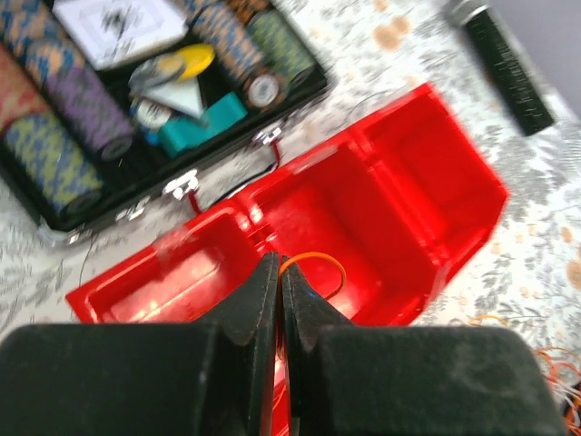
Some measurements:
Q: how much behind the spot at x=312, y=17 is the spot at x=487, y=90
(Unit: m) Return JSON.
A: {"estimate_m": 0.078}
Q: So how far away from us is the spot at x=168, y=123 in this picture, in m? Return JSON.
A: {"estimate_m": 0.288}
Q: How far is the spot at x=486, y=139 from me, looking through this camera, in m? Return JSON.
A: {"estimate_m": 0.478}
Q: Does the camera see the spot at x=266, y=53 at a greater distance than the spot at x=569, y=242? Return JSON.
A: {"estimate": false}
